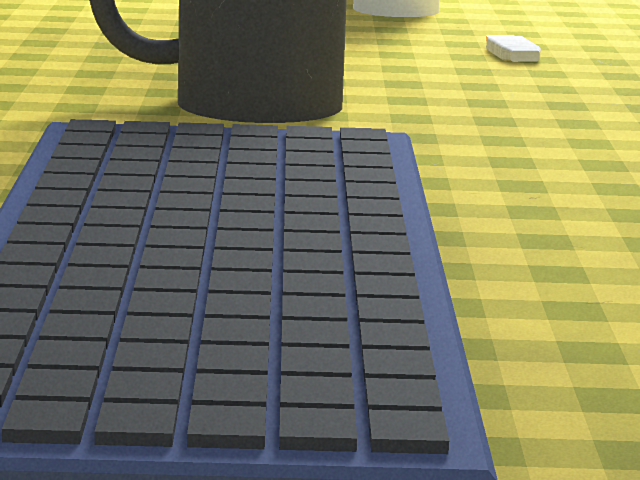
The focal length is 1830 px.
How much distance separates the camera from the keyboard at [228, 310] (mm)? Answer: 453 millimeters.
What's the depth of the spot at pixel [318, 305] in this frame (mm)? Answer: 459 millimeters.
Given the plug at [513, 48] and the spot at pixel [105, 194], return the one closer to the camera. Answer: The spot at pixel [105, 194].
is the spot at pixel [579, 179] closer than 300 millimeters to the camera
Yes or no? Answer: No.
Find the depth of the spot at pixel [288, 473]. In mm, please. Answer: 370 millimeters.
Distance of the spot at pixel [24, 461] relative to the plug at [513, 48] (mm)? Answer: 532 millimeters.
